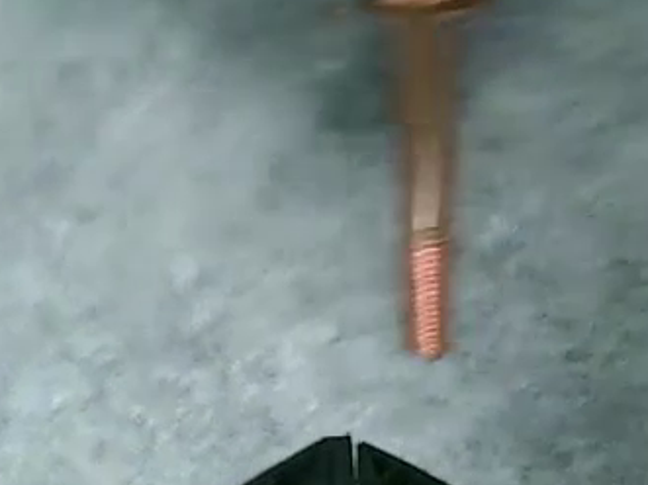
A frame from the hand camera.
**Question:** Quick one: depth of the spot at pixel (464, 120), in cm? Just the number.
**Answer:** 15.5

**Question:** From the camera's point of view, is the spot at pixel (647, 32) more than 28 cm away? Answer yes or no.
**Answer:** No

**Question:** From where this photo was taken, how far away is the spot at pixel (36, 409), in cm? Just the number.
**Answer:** 18.3

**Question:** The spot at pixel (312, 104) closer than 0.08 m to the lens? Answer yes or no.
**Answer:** No

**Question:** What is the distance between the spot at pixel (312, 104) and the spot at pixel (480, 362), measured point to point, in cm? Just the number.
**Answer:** 6.3

